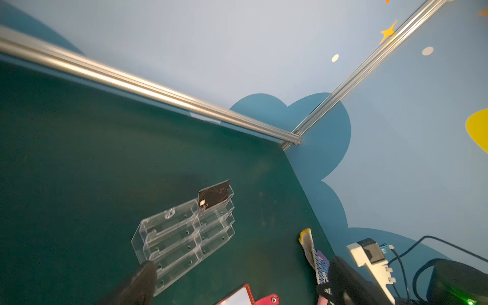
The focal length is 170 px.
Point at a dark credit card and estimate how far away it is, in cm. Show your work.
Position in the image: (212, 195)
Opposite edges: (198, 201), (229, 189)
Span in pixels = √((229 - 198)² + (201 - 189)²) = 33 px
True span ≈ 7.7 cm
Distance = focal length · true span / span in pixels = 170 · 7.7 / 33 = 39.7 cm
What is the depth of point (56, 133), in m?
0.33
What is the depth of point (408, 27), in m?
0.57
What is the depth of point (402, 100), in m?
0.58
